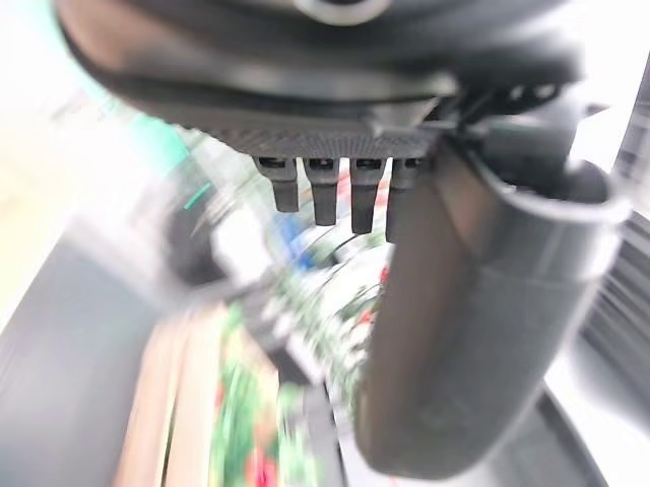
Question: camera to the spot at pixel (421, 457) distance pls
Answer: Around 3.1 inches.

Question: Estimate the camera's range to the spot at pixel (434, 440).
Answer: Around 2.9 inches.

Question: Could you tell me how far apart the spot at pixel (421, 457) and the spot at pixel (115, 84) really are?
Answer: Around 4.0 inches.

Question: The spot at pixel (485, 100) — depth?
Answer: Around 2.0 inches.

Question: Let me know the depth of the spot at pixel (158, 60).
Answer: Around 1.8 inches.

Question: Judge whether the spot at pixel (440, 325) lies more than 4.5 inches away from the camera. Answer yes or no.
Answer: No.

